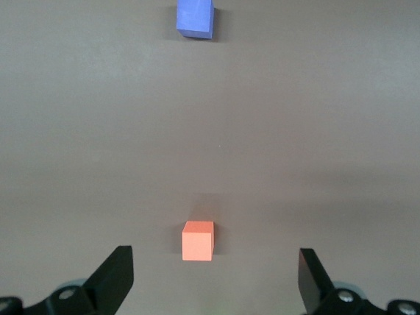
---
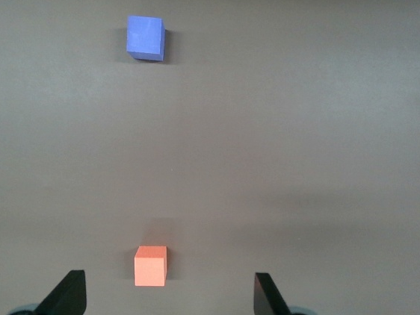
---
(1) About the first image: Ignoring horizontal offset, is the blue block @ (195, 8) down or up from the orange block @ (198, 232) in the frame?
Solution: up
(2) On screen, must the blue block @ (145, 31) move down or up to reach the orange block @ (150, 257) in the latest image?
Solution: down
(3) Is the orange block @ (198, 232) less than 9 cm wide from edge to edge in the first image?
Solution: Yes.
